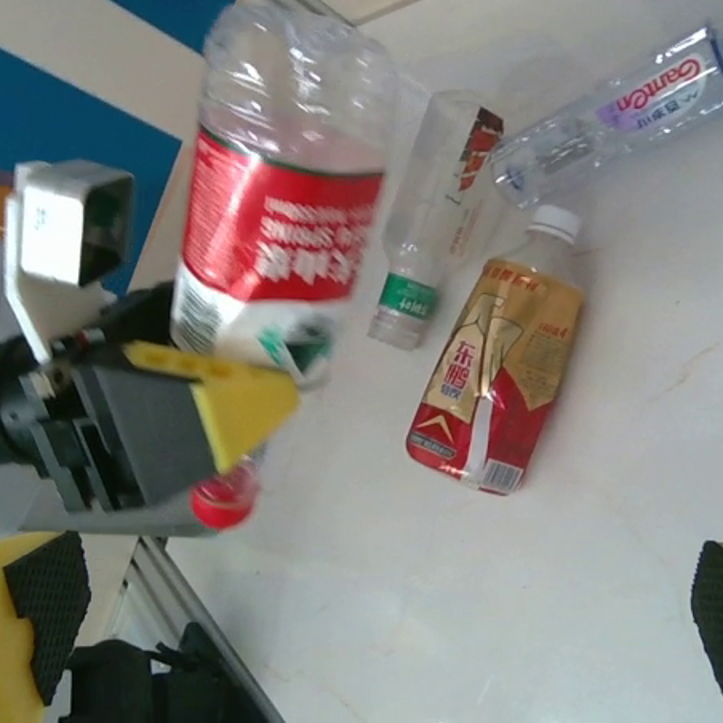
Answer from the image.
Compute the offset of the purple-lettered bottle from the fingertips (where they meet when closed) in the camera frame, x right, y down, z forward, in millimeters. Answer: 170, -175, 246
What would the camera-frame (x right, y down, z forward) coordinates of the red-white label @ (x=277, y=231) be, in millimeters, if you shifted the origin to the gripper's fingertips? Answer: -36, -69, 113
